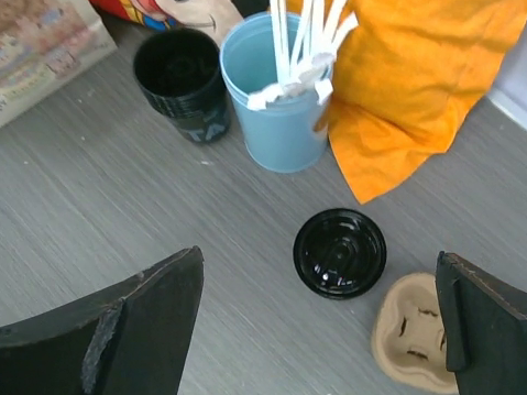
Discarding the one that sits higher in the picture, which of the blue cup at pixel column 285, row 133 or the black cup at pixel column 175, row 64 is kept?
the blue cup
Suppose the blue cup at pixel column 285, row 133 slid a tiny bit left within the picture. Would its on-screen distance from the black cup at pixel column 175, row 64 grow?
no
To pass between the black cup at pixel column 175, row 64 and the blue cup at pixel column 285, row 133 without going around either, which side of the blue cup at pixel column 285, row 133 should the fingers skim past, left or right?
left
